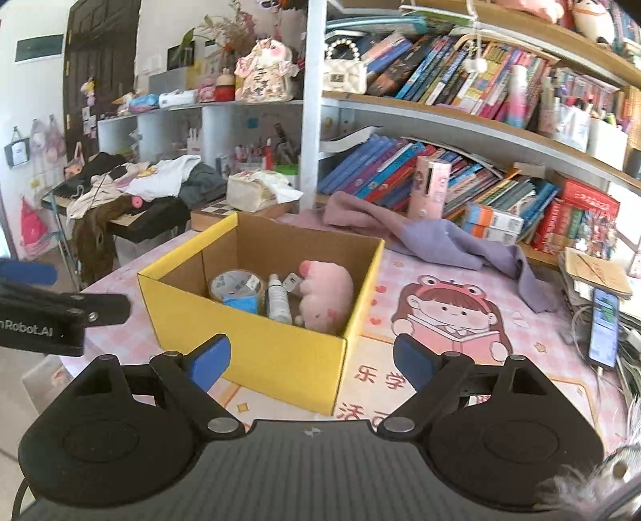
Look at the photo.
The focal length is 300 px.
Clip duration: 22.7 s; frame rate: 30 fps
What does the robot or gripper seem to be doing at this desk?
It seems to be putting small items into an open box or taking them out.
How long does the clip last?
22.7 s
Is the purple cloth at (441,241) at a shallower depth than the white bottle at (279,301)?
No
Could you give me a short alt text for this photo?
Black gripper jaws in front of an open yellow box of small items on a pink cartoon desk mat, with bookshelves behind.
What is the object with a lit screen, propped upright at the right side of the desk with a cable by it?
A smartphone
Depth estimate for the spot at (229,161), please.
About 101.1 cm
